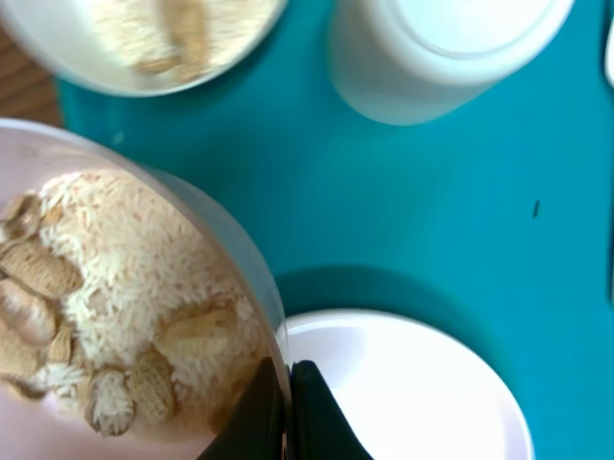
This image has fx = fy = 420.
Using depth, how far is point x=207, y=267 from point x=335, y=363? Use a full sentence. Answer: The direct distance between point x=207, y=267 and point x=335, y=363 works out to 13.2 centimetres.
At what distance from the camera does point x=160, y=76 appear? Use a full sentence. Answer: The camera's distance to point x=160, y=76 comes out to 17.5 centimetres.
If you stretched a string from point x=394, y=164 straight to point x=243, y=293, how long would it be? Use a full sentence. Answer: From point x=394, y=164 to point x=243, y=293 it is 11.8 centimetres.
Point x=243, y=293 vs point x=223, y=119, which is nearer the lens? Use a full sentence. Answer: Looking at point x=243, y=293 and point x=223, y=119, the camera sits closer to point x=243, y=293.
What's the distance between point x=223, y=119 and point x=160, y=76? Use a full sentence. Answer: Between point x=223, y=119 and point x=160, y=76, the distance is 3.7 centimetres.
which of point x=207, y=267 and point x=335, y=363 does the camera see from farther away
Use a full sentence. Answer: Looking at point x=207, y=267 and point x=335, y=363, the one further back is point x=335, y=363.
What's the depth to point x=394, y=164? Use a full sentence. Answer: The camera's distance to point x=394, y=164 comes out to 20.4 centimetres.
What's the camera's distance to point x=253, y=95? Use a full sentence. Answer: From the lens, point x=253, y=95 is about 20.0 centimetres away.
